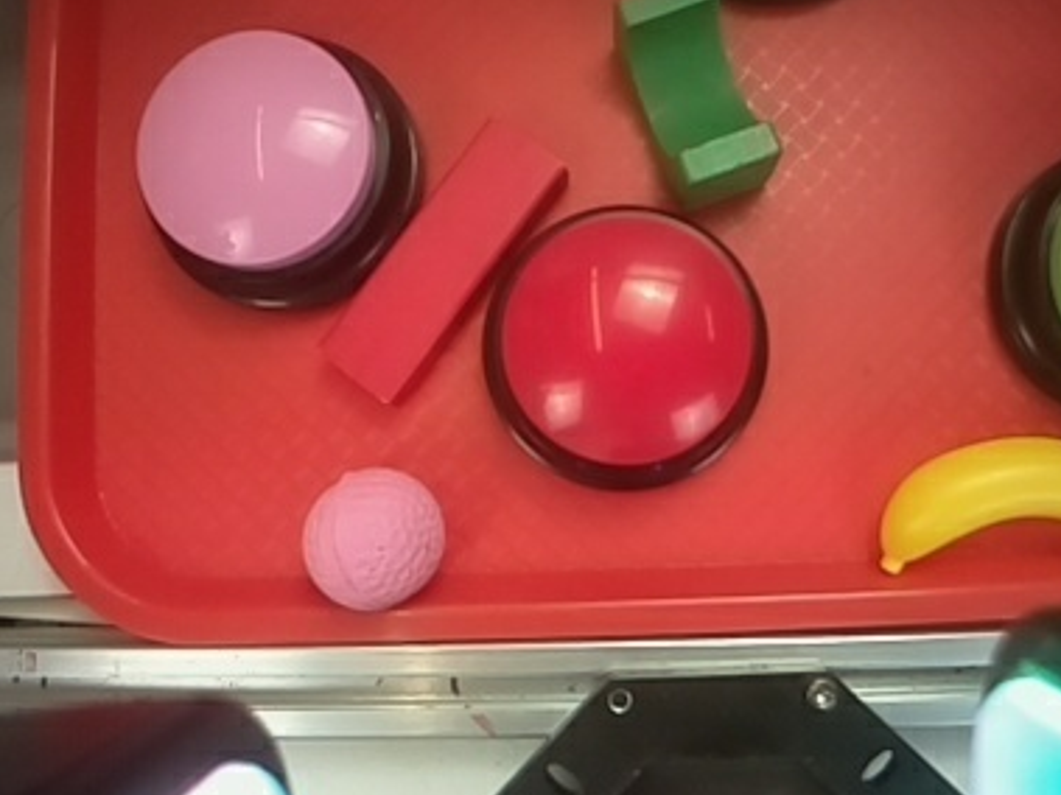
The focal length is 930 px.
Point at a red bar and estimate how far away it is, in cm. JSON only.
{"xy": [446, 261], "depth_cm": 30.3}
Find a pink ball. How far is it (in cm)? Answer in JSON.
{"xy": [373, 538], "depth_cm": 28.2}
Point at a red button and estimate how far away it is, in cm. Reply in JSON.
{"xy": [625, 340], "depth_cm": 28.3}
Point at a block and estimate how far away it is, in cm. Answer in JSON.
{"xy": [695, 88], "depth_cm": 30.2}
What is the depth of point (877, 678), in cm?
30.4
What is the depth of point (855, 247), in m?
0.314
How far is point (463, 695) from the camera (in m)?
0.309
